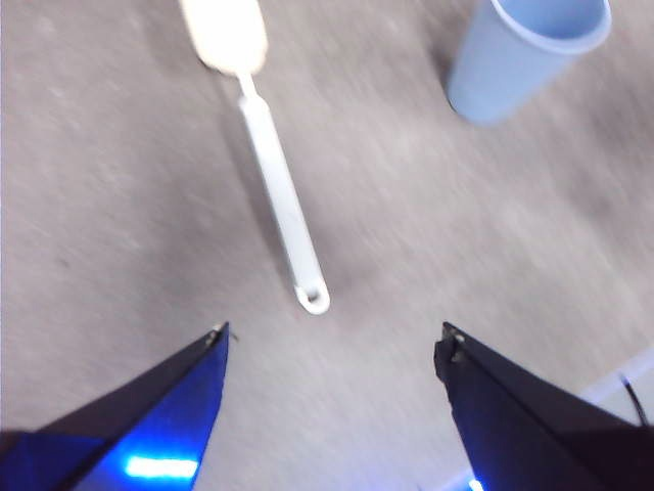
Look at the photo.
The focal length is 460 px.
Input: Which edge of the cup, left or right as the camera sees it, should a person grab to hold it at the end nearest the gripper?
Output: left
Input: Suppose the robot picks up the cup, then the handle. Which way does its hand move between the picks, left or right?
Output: left
